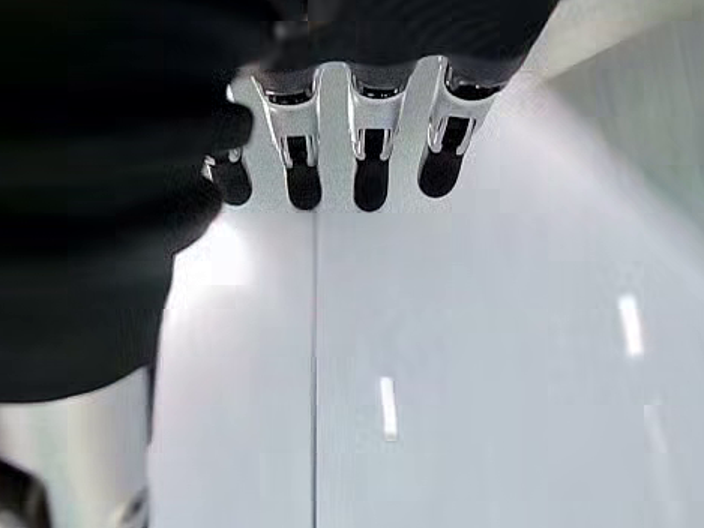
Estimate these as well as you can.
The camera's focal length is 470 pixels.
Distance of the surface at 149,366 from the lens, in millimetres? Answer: Around 81 mm
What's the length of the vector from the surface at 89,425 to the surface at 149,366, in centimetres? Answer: Around 2.4 cm
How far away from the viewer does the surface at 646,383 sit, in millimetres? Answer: Around 515 mm
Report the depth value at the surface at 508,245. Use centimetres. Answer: Around 60.4 cm
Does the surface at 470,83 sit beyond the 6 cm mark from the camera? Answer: Yep
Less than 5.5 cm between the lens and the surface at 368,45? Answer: Nope
